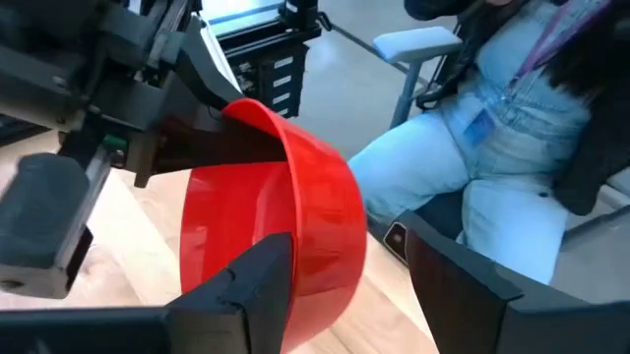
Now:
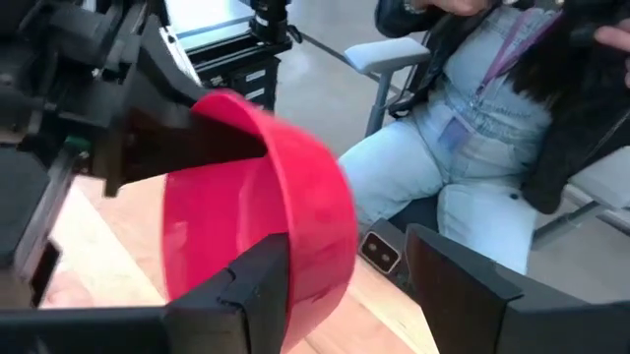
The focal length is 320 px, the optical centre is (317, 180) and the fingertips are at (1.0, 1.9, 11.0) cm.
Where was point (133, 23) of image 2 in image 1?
[173, 20]
